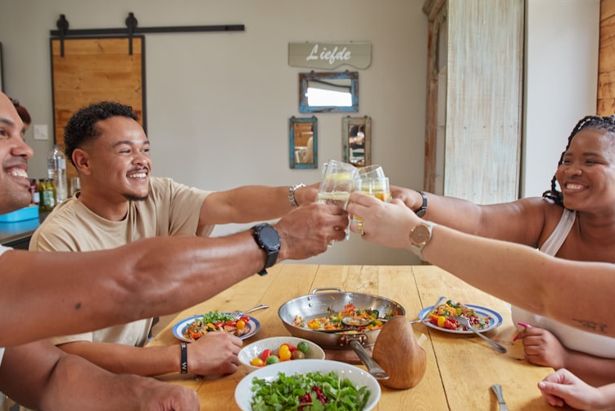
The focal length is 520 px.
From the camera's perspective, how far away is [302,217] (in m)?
1.33

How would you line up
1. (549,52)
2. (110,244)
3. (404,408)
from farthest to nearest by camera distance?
(549,52) → (110,244) → (404,408)

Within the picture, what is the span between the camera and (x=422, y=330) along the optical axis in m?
1.66

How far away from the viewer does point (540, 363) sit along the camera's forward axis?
1391 millimetres

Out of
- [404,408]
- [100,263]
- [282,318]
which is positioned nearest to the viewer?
[100,263]

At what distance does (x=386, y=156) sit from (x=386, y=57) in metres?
0.86

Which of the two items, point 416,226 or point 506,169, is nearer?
point 416,226

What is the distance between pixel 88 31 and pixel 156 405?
15.0 ft

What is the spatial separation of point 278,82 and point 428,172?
1549 mm

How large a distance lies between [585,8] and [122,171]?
111 inches

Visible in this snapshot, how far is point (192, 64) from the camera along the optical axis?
4729 millimetres

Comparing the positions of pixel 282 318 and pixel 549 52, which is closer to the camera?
pixel 282 318

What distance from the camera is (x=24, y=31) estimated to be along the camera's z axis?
16.4 ft

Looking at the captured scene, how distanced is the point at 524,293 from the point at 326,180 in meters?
0.67

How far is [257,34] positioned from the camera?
182 inches

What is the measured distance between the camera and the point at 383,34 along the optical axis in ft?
14.6

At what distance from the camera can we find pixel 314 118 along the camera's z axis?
459cm

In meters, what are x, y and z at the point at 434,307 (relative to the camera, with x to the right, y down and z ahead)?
(0.44, 0.35, 1.78)

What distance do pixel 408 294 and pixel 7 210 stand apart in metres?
1.39

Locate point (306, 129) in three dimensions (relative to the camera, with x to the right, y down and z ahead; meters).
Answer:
(0.00, -0.67, 4.60)

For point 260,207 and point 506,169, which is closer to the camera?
point 260,207

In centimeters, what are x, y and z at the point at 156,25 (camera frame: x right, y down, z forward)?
(-136, -162, 476)

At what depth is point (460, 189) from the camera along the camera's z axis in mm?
3375
